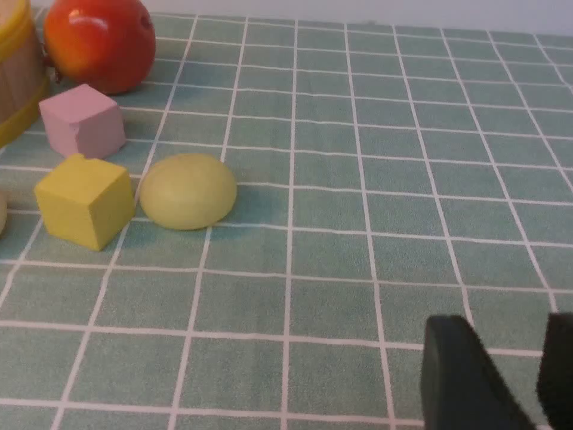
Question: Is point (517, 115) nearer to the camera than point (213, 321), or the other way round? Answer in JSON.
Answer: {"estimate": "point (213, 321)"}

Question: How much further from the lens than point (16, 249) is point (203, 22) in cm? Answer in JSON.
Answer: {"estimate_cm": 24.7}

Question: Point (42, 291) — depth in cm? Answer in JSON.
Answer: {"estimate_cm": 28.3}

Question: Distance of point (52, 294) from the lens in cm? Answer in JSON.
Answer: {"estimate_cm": 28.2}

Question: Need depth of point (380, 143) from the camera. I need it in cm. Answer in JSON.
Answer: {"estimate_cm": 40.8}

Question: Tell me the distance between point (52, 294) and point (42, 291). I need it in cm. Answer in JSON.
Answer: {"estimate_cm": 0.6}

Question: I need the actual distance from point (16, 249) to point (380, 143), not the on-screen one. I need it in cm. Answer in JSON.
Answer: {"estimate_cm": 25.5}

